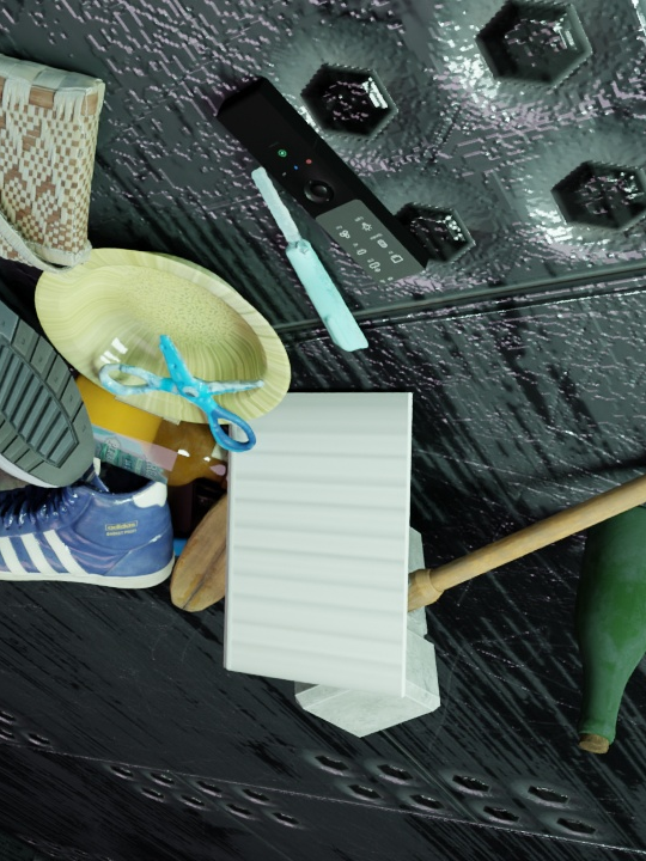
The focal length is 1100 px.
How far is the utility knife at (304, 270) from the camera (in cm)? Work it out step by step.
Opposite edges: (253, 170), (355, 351)
True size parallel to the image plane: about 12.7 cm
Size in pixels = sqrt((355 - 253)^2 + (351 - 170)^2) = 208 px
Distance = focal length * true size / size in pixels = 1100 * 12.7 / 208 = 67.2 cm
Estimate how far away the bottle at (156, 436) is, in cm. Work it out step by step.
Opposite edges: (77, 377), (222, 479)
True size parallel to the image plane: about 14.0 cm
Size in pixels = sqrt((222 - 77)^2 + (479 - 377)^2) = 177 px
Distance = focal length * true size / size in pixels = 1100 * 14.0 / 177 = 87.0 cm
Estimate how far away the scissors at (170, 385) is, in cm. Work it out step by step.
Opposite edges: (101, 367), (255, 444)
True size parallel to the image plane: about 12.3 cm
Size in pixels = sqrt((255 - 101)^2 + (444 - 367)^2) = 172 px
Distance = focal length * true size / size in pixels = 1100 * 12.3 / 172 = 78.7 cm
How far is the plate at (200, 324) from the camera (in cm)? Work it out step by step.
Opposite edges: (45, 273), (266, 413)
True size parallel to the image plane: about 18.2 cm
Size in pixels = sqrt((266 - 45)^2 + (413 - 273)^2) = 262 px
Distance = focal length * true size / size in pixels = 1100 * 18.2 / 262 = 76.4 cm
